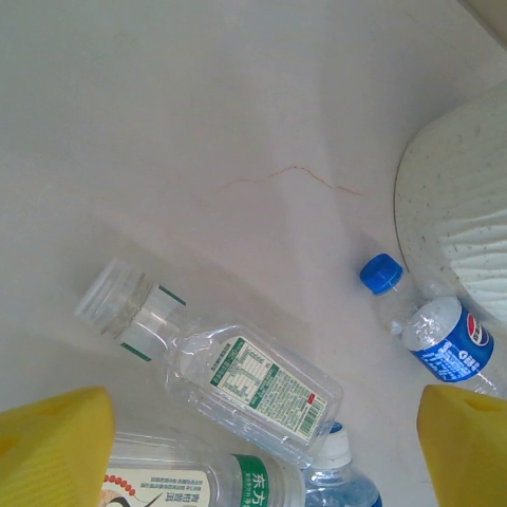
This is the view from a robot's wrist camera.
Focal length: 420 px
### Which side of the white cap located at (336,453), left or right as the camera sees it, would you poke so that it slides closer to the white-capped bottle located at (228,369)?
right

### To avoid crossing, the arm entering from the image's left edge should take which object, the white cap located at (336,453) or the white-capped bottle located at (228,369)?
the white-capped bottle

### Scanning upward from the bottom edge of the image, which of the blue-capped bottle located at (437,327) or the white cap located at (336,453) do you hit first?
the white cap

